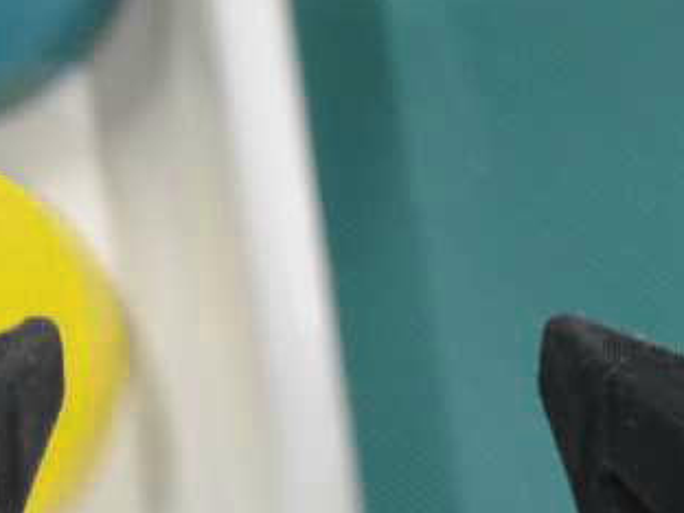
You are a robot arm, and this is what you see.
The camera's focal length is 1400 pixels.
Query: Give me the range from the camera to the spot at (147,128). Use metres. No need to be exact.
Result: 0.24m.
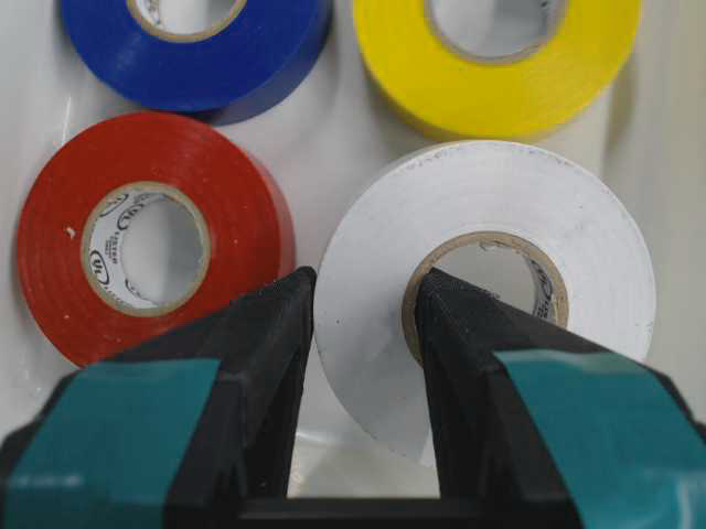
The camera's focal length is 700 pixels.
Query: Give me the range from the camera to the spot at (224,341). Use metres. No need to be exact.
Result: 0.10m.
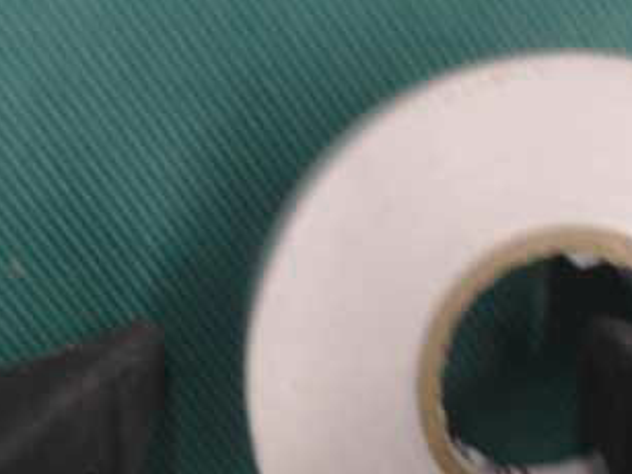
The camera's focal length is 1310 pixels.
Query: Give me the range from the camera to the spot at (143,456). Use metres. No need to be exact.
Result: 0.16m.
